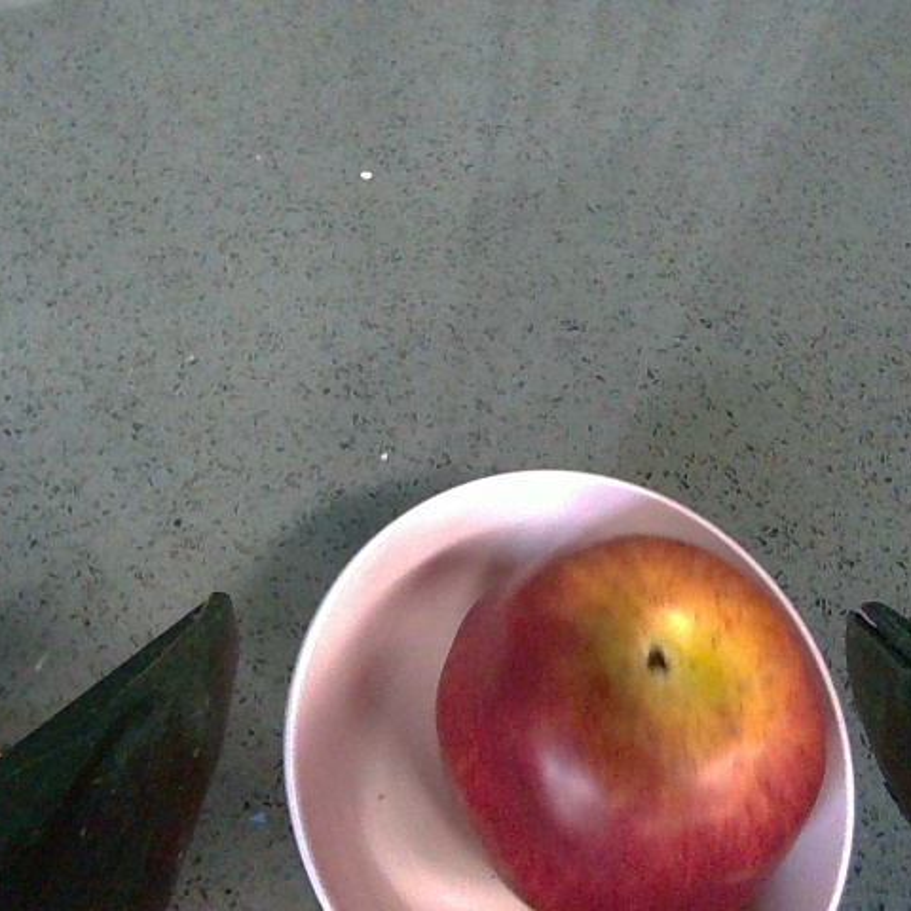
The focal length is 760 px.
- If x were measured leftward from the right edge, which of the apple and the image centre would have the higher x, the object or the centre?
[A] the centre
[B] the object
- [A]
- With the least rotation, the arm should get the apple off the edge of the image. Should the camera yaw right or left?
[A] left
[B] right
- [A]
